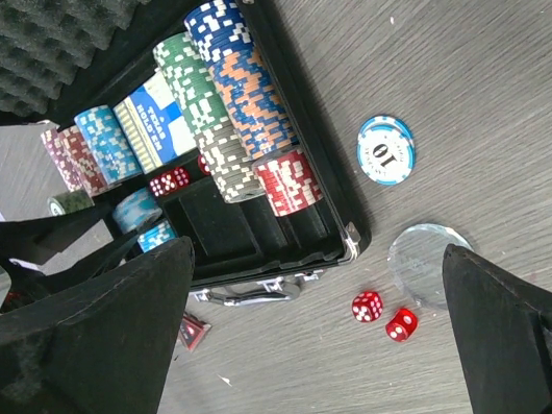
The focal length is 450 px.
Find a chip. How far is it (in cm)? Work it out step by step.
Position in the image: (386, 152)
Endpoints: (385, 124), (385, 185)
Span in the image = 185 − 124 = 61 px
True span ≈ 4.0 cm
Depth = focal length × true span / span in the image = 450 × 4.0 / 61 = 29.5 cm
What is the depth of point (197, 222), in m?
0.433
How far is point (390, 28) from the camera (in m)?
0.268
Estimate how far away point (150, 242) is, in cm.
42.2
